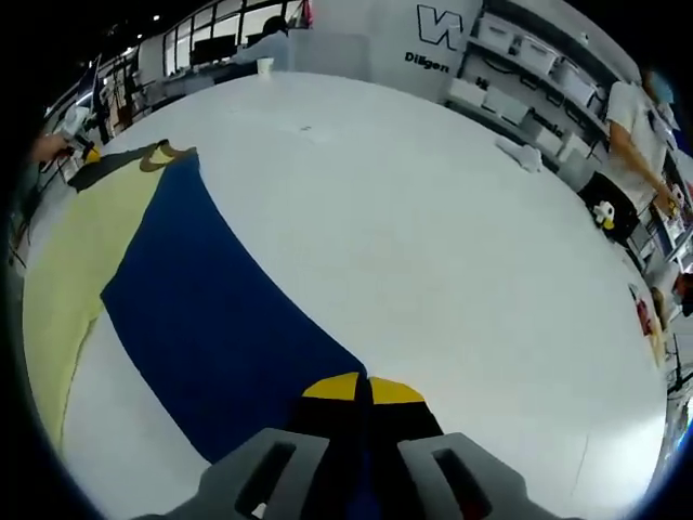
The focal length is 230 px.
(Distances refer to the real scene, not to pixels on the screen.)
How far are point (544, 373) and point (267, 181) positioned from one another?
315mm

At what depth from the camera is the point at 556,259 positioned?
0.232m

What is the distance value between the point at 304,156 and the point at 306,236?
0.127 meters

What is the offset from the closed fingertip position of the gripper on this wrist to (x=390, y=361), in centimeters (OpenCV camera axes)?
(0.7, -0.2, 0.3)

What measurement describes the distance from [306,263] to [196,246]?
3.57 inches

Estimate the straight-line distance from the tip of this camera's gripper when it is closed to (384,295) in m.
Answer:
0.049

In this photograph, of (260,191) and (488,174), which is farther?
(488,174)

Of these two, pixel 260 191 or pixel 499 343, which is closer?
pixel 499 343

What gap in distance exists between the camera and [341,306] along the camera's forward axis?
0.145m

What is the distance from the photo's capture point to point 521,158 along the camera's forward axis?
1.346ft

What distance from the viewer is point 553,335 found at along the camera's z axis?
0.162 m

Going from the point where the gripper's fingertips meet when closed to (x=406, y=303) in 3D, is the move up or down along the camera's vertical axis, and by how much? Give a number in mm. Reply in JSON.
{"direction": "up", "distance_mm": 34}

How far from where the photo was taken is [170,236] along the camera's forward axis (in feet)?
0.459

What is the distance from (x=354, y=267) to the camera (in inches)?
6.44

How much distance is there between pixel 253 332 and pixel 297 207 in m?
0.112

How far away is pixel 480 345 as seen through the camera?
145 millimetres

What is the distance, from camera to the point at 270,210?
0.589ft

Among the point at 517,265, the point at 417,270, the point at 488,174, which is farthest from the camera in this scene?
the point at 488,174

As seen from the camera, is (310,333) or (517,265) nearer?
(310,333)

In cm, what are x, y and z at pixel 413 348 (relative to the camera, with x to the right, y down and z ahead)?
(3.3, 4.8, 13.8)

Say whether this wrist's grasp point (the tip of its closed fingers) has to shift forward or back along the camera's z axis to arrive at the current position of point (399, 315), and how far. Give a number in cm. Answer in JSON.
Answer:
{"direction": "forward", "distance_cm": 2.1}

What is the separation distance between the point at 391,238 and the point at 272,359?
0.417 feet

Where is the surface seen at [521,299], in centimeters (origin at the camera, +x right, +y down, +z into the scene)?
(15.1, 2.5, 17.7)

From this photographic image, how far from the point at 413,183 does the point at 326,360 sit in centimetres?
20.6

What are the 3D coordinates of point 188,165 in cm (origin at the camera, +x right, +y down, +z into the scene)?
(-19.9, -12.5, 18.9)

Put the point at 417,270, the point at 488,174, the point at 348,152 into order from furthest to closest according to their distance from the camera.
the point at 488,174
the point at 348,152
the point at 417,270

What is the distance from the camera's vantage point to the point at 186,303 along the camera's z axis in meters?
0.119
